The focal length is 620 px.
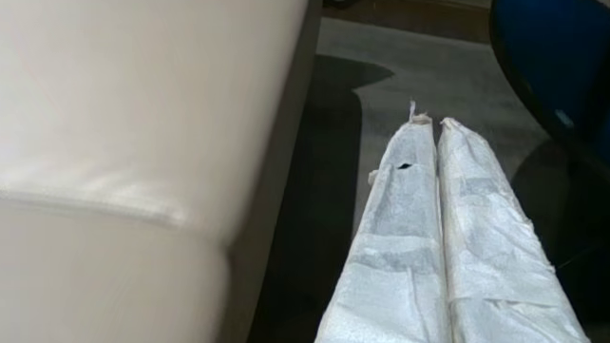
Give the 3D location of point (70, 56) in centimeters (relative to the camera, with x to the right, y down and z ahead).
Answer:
(-21.2, -10.4, 58.7)

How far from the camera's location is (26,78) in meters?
0.557

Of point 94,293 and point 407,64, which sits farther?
point 407,64

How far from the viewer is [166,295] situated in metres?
0.401

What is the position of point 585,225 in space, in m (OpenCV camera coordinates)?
(0.368, 0.072, 0.769)

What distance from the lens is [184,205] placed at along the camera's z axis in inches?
18.33

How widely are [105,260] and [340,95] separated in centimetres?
102.9

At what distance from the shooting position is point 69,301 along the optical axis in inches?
15.15

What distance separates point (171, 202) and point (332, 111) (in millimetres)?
899

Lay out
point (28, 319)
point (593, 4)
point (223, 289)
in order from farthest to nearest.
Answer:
point (593, 4) > point (223, 289) > point (28, 319)

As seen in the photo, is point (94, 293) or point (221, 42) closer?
point (94, 293)

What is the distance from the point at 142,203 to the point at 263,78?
19.8 centimetres

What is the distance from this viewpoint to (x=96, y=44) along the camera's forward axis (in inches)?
23.89

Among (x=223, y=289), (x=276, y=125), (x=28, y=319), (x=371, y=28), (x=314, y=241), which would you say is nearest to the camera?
(x=28, y=319)

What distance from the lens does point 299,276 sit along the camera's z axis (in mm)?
975

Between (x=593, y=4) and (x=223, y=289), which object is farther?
(x=593, y=4)

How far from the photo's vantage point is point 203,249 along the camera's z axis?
443 mm

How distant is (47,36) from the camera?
61.0cm

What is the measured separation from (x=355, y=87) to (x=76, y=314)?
43.68 inches

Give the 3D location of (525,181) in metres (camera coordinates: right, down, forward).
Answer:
(0.445, 0.023, 1.198)

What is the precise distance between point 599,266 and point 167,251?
2.129 feet

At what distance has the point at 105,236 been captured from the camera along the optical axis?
17.08 inches

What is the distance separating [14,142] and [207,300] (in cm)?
21.1
